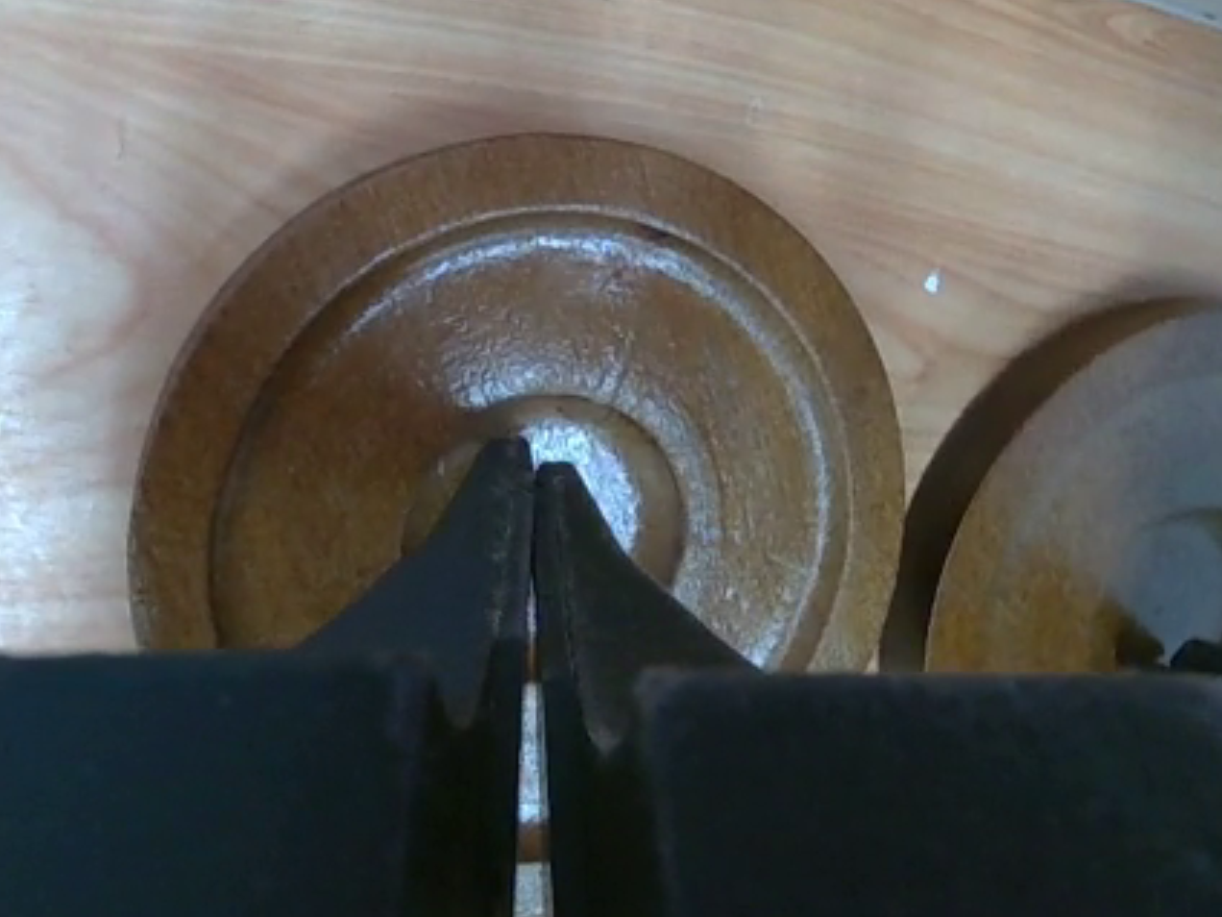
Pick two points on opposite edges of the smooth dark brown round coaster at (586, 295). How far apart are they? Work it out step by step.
True size ≈ 10.2 cm
Edges: (167, 386), (893, 408)
Size in the image = √((893 − 167)² + (408 − 386)²) = 726 px
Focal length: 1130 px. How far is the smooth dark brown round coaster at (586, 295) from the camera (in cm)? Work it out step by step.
Depth = focal length × true size / size in the image = 1130 × 10.2 / 726 = 15.9 cm
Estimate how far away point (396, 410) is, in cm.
14.7
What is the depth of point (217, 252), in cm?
14.6
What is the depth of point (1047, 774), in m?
0.03
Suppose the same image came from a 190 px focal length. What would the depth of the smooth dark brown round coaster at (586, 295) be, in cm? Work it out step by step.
Depth = focal length × true size / size in the image = 190 × 10.2 / 726 = 2.7 cm
